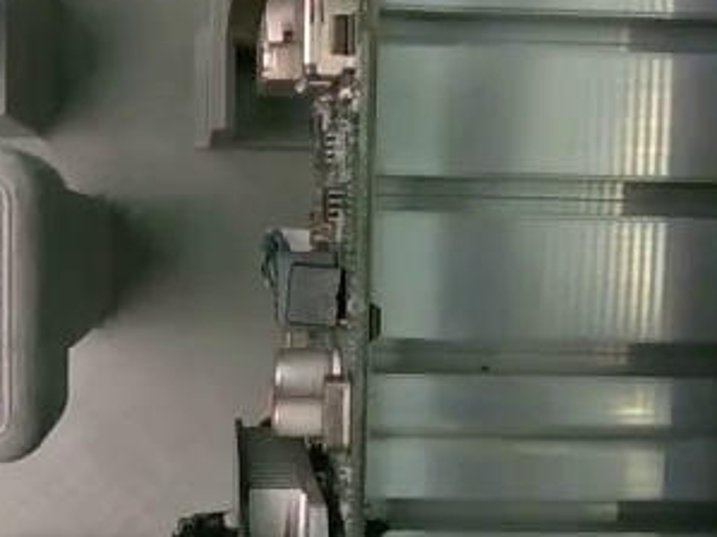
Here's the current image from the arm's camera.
From the lens, the gpu at column 334, row 272 is about 13.7 cm away.
From the lens, pixel column 452, row 137 is about 23.4 cm away.
From the lens, pixel column 464, row 226 is about 23.5 cm away.
